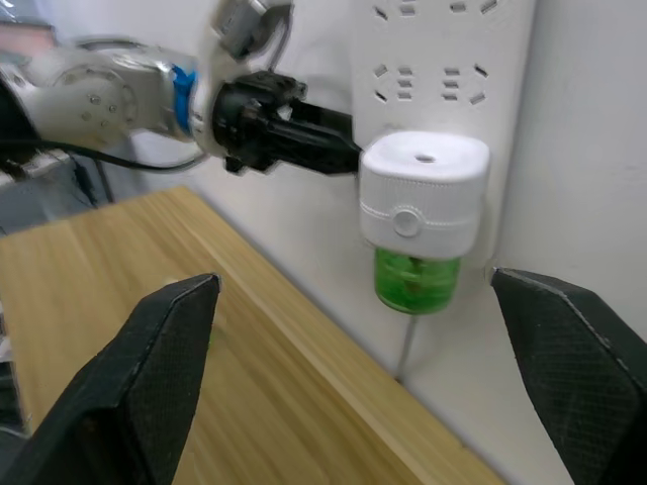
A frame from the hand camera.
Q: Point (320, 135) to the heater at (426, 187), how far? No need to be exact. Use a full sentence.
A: distance from point (320, 135) to the heater at (426, 187) is roughly 9 cm
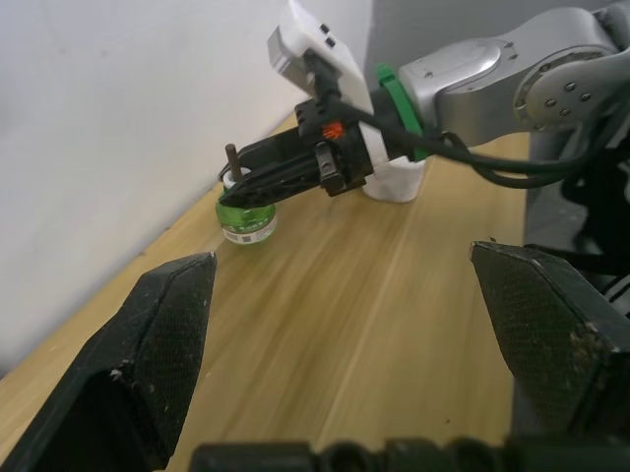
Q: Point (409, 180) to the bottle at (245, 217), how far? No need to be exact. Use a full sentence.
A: distance from point (409, 180) to the bottle at (245, 217) is roughly 17 cm
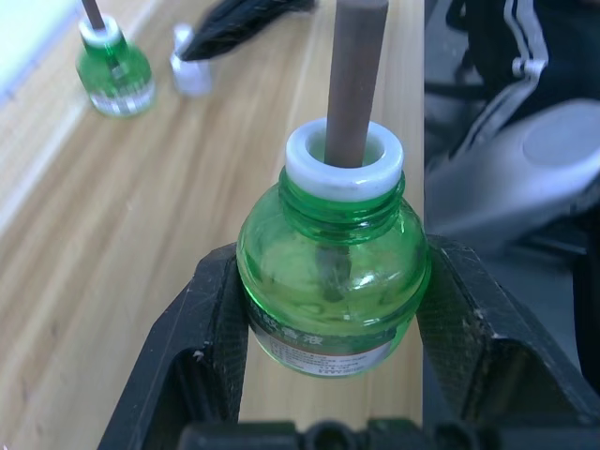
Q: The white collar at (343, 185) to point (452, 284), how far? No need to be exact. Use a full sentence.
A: distance from the white collar at (343, 185) to point (452, 284) is roughly 3 cm
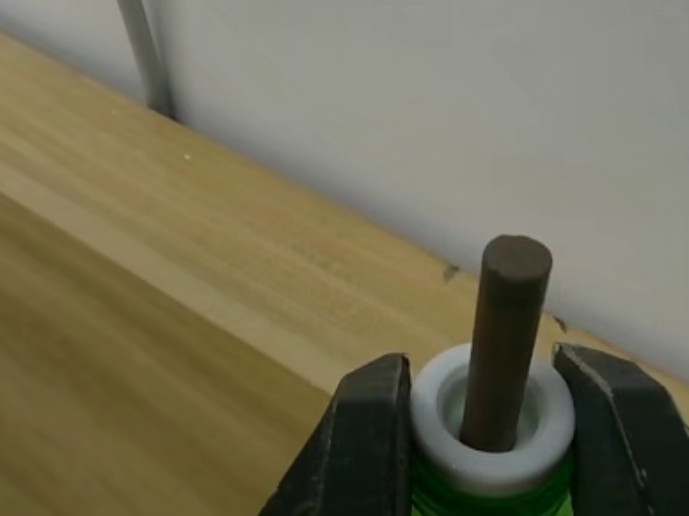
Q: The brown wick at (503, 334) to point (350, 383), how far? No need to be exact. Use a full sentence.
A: distance from the brown wick at (503, 334) to point (350, 383) is roughly 2 cm
